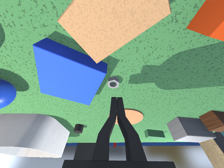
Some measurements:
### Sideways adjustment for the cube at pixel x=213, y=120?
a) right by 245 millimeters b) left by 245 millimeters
a)

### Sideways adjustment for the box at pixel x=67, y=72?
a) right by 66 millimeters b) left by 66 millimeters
b)

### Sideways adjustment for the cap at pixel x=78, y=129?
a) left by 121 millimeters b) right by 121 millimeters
a)

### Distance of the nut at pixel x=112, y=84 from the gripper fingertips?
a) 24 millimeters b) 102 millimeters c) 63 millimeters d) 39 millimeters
d)

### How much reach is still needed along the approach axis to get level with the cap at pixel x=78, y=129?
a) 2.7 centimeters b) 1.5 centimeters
a)

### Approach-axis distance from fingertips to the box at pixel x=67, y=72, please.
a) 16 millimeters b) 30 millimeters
a)

